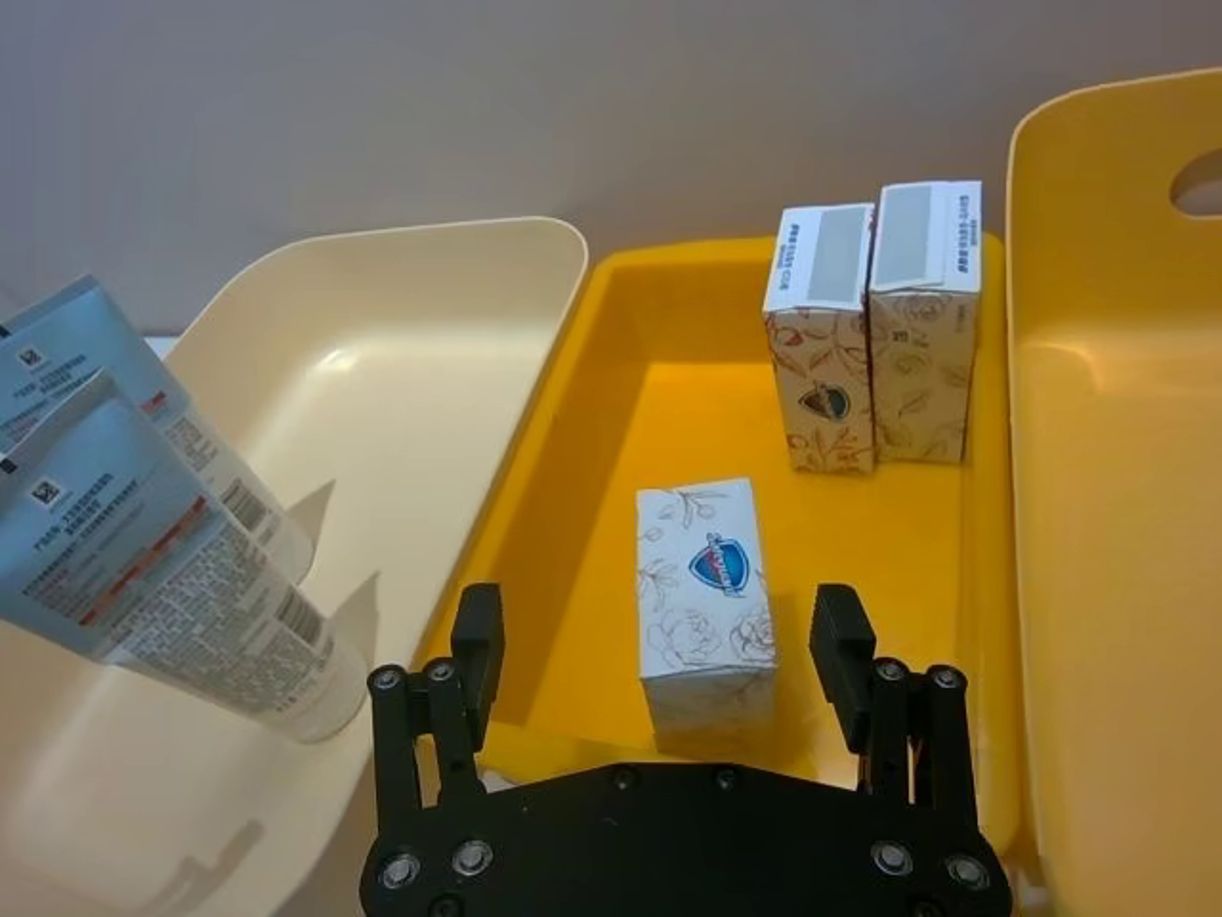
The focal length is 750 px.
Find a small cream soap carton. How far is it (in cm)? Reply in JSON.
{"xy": [701, 600], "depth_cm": 20.1}
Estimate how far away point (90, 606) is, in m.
0.240
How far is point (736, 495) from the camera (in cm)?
22.2
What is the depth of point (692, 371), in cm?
40.1
